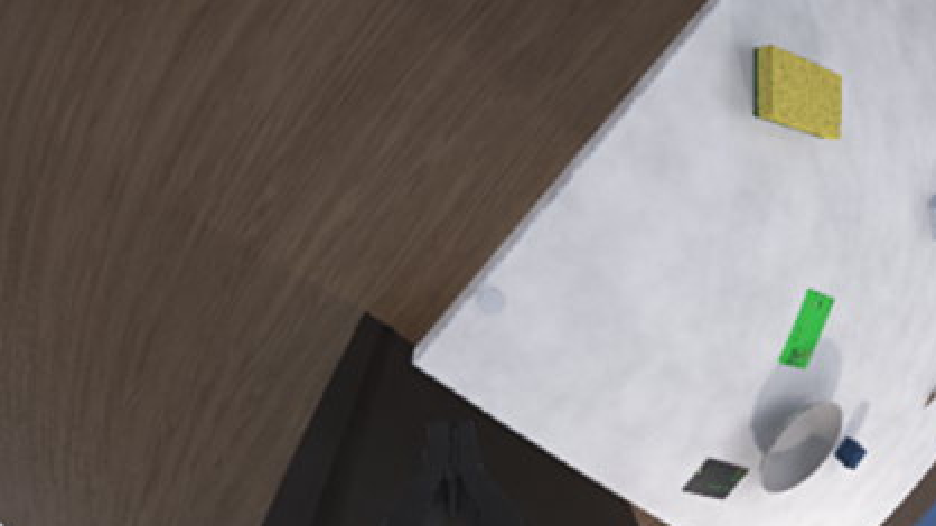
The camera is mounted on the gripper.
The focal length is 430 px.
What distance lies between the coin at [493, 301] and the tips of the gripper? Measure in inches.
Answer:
7.1 in
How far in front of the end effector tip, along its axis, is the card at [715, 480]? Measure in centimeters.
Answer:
18.0 cm
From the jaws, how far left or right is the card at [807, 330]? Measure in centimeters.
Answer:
37.8 cm to the right
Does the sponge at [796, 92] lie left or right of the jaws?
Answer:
right
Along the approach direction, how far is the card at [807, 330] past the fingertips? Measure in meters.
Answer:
0.173 m
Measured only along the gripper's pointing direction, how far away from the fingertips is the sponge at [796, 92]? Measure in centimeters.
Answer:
14.3 cm
